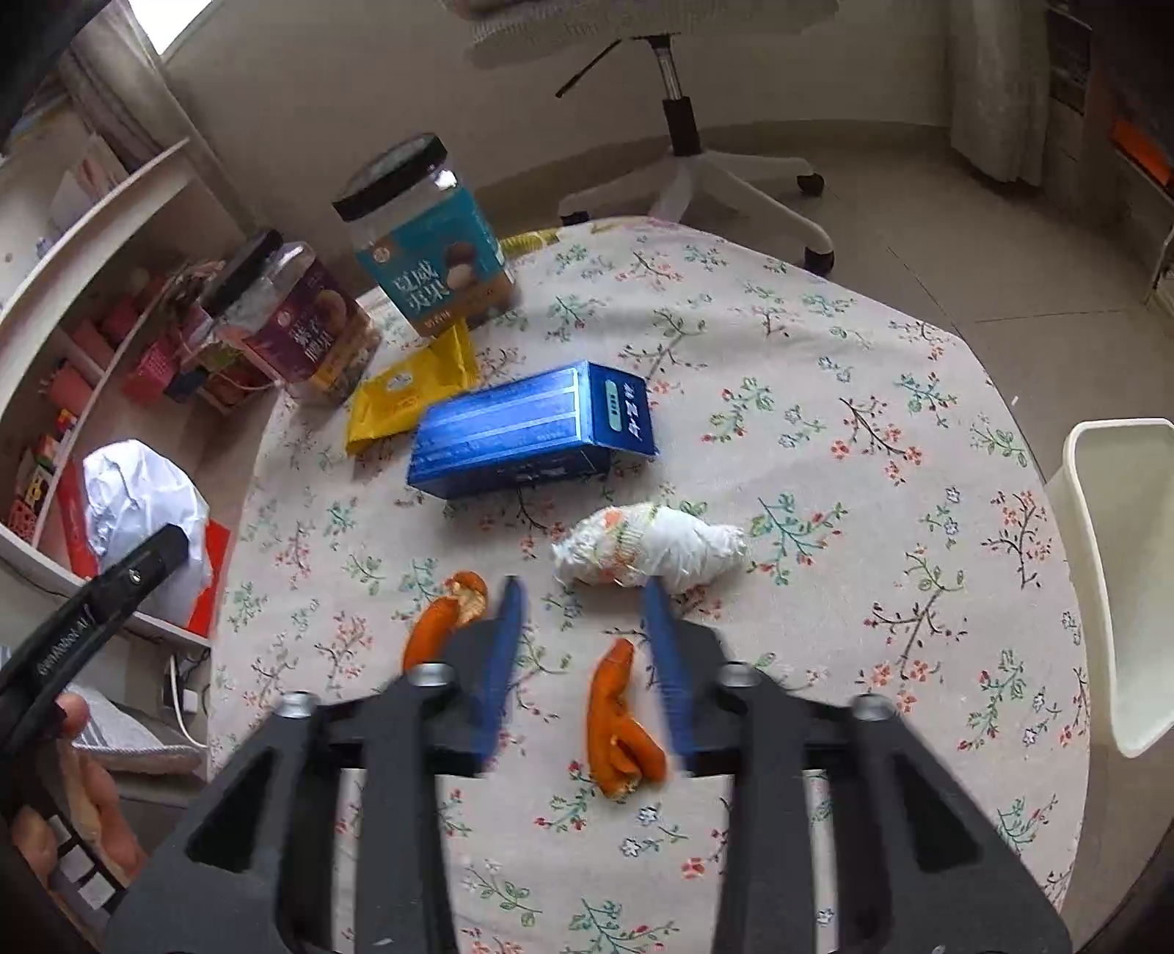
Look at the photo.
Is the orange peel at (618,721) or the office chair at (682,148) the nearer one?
the orange peel

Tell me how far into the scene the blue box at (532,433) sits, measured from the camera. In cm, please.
approximately 23.0 cm

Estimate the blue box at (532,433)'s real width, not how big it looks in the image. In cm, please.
approximately 5.8 cm

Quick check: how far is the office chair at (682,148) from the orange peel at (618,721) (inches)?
approximately 33.0 in

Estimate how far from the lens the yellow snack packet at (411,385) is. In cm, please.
approximately 31.5 cm

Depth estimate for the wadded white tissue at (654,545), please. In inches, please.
approximately 7.6 in

